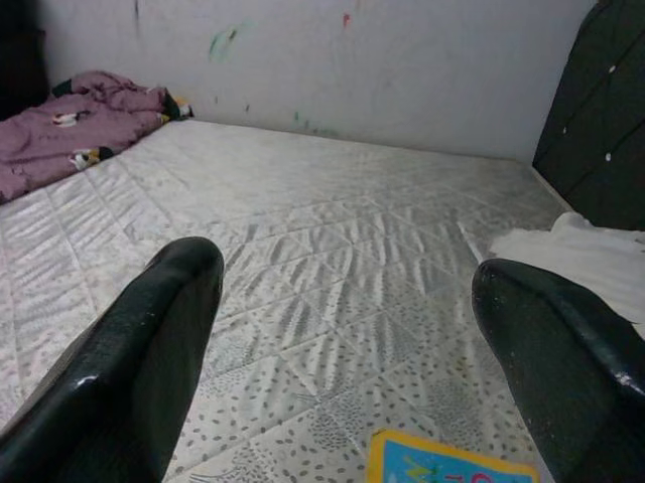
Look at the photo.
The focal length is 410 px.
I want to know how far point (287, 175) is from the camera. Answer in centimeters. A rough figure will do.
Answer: ~117 cm
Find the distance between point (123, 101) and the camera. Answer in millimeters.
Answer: ~1478 mm
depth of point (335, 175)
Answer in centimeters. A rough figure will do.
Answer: ~120 cm
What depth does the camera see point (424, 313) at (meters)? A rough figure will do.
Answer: ~0.69 m
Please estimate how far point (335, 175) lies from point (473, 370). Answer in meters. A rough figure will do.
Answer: ~0.74 m
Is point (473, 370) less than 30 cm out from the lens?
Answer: No
